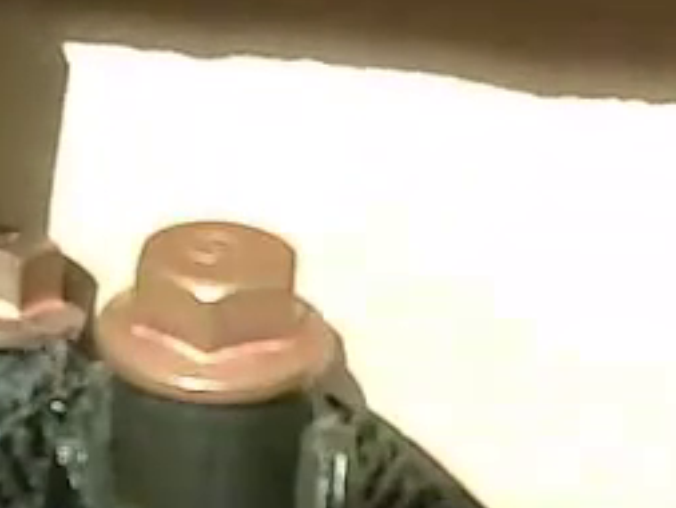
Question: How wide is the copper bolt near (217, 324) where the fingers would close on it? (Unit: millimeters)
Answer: 20 millimeters

